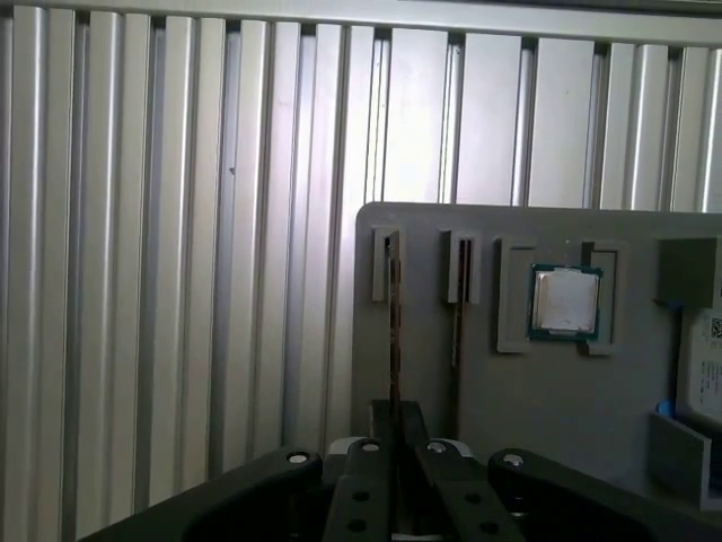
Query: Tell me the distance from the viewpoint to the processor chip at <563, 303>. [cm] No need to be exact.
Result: 22 cm
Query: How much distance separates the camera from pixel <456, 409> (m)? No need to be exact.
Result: 0.23 m
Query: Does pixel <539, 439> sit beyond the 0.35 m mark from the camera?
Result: no
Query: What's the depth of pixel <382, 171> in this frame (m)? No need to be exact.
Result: 0.24 m
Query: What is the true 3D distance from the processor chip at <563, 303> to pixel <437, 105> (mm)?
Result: 121 mm
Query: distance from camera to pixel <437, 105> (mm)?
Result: 235 mm
